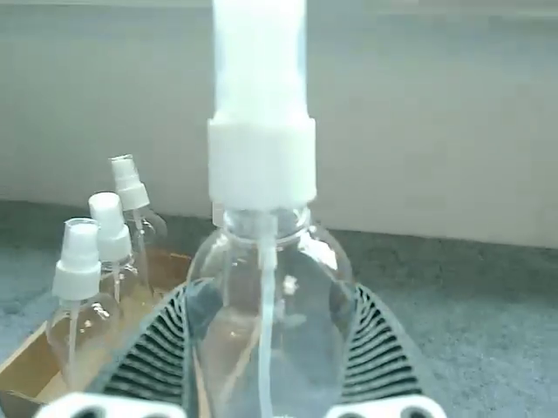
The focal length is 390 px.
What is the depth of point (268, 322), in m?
0.097
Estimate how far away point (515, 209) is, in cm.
42.5
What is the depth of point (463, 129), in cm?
39.5
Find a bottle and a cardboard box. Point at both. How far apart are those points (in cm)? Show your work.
Bottle: pixel (82, 328), depth ~ 22.2 cm
Cardboard box: pixel (31, 382), depth ~ 27.1 cm
Difference in the image plane ~ 8.1 cm
Depth difference = 27.1 - 22.2 = 4.9 cm
Straight-line distance = sqrt(difference in the image plane**2 + depth difference**2) = sqrt(8.1**2 + 4.9**2) = 9.5 cm
